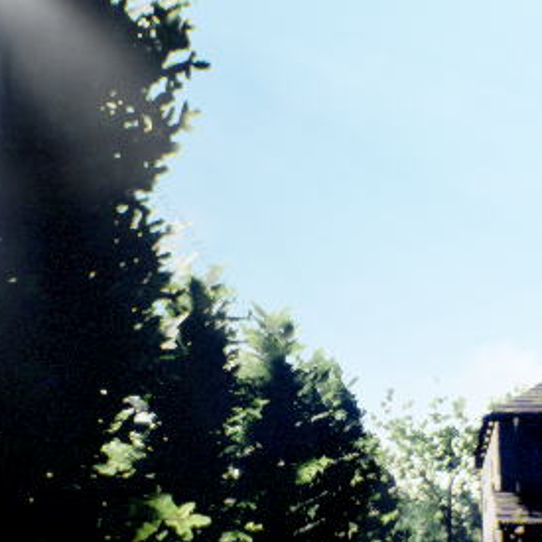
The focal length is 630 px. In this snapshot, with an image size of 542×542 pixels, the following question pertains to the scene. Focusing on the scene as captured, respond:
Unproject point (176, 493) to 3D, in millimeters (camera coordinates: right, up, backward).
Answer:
(-1730, -4110, -11118)

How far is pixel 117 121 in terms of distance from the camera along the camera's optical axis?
810cm

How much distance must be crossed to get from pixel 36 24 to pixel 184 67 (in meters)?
1.77

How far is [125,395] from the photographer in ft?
22.5

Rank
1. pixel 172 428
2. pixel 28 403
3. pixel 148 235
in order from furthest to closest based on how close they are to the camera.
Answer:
pixel 172 428 → pixel 148 235 → pixel 28 403

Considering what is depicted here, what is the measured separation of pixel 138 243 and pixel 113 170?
0.82 m

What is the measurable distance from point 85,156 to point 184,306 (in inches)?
222

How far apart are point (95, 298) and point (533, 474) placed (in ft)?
52.8

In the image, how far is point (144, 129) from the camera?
332 inches

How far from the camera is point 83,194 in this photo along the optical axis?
748 centimetres

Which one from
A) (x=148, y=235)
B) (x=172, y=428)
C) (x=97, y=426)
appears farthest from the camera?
(x=172, y=428)

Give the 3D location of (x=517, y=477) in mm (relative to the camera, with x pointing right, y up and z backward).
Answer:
(7603, -6384, -18092)

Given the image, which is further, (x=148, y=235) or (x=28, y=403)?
(x=148, y=235)

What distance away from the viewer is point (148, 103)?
8285 millimetres

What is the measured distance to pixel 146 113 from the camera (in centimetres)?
834

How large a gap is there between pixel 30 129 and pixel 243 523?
11661 millimetres

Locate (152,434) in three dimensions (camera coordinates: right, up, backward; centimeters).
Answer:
(-205, -290, -1080)

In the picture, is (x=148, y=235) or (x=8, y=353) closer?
(x=8, y=353)

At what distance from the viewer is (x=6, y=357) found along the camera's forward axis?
604cm

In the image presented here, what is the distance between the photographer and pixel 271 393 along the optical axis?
55.9ft

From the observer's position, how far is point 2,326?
19.9 feet

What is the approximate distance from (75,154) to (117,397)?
8.52 ft
